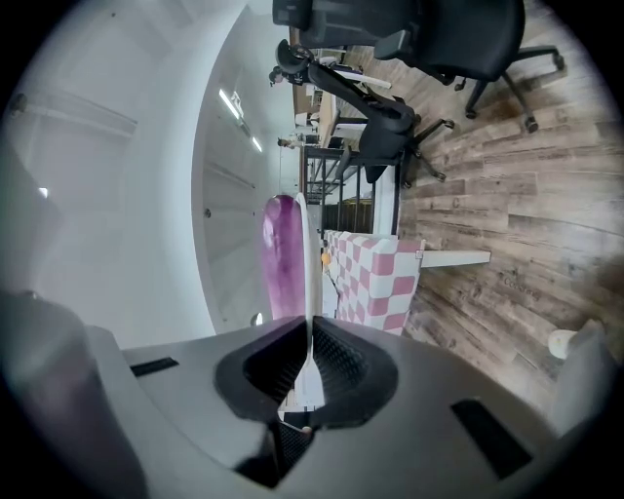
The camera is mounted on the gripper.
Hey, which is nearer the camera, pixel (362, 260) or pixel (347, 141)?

pixel (362, 260)

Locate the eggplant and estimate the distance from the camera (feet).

(282, 255), 0.4 ft

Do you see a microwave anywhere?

no

